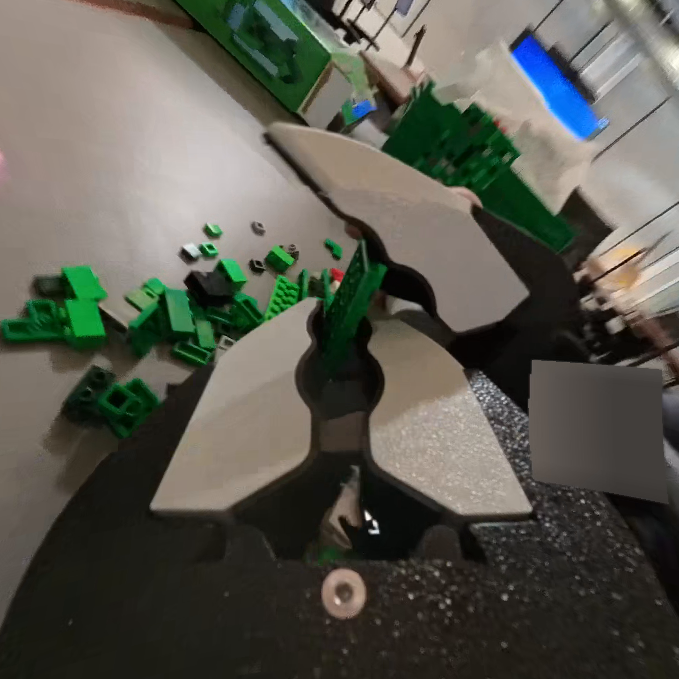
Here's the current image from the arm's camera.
Could you estimate how far the surface at 291,135 is from the camera? In cm, please.
It's 8.7 cm away.

From the camera's point of view, how much farther is the green box at 240,14 than the studded plate at 347,310? In cm, please.
Around 28.9 cm, I think.

How far from the camera would you say the loose bricks at 162,320 is? In cm, please.
Somewhere near 16.2 cm.

What distance is the beige table at 60,77 from the camera at? In cm, please.
21.6 cm from the camera.

is the surface at 262,259 nearer to camera compared to the surface at 506,82
yes

